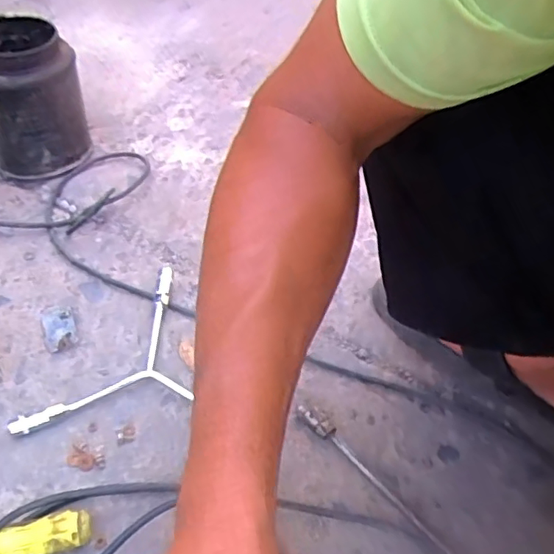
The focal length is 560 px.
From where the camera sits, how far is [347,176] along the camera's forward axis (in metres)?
0.312

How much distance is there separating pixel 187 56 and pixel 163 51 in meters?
0.053

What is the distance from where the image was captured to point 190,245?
711 millimetres

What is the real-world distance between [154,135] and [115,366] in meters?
0.434

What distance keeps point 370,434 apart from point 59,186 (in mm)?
529

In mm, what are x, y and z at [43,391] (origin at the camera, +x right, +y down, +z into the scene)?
(-237, 115, 549)

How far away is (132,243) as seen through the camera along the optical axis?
2.314 feet

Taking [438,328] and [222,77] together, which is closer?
[438,328]

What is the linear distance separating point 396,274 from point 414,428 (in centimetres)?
16.2

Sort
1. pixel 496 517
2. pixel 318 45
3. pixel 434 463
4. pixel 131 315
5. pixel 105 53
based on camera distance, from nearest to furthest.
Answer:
1. pixel 318 45
2. pixel 496 517
3. pixel 434 463
4. pixel 131 315
5. pixel 105 53

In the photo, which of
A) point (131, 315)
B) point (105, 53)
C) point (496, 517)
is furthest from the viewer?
point (105, 53)

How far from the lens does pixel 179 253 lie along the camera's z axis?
701mm

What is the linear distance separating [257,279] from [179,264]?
0.428 metres

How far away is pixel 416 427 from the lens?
567 millimetres

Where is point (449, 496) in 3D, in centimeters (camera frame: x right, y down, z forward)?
(15.7, 20.0, 50.8)

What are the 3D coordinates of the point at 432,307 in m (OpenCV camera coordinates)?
(0.147, 0.029, 0.534)

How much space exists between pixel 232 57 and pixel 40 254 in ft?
1.985

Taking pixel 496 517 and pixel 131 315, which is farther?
pixel 131 315

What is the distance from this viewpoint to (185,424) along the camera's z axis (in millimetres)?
537

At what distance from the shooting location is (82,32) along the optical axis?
1.073m

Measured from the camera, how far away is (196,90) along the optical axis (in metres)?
0.984

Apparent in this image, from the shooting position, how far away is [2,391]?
543 millimetres

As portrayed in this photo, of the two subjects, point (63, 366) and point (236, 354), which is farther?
point (63, 366)
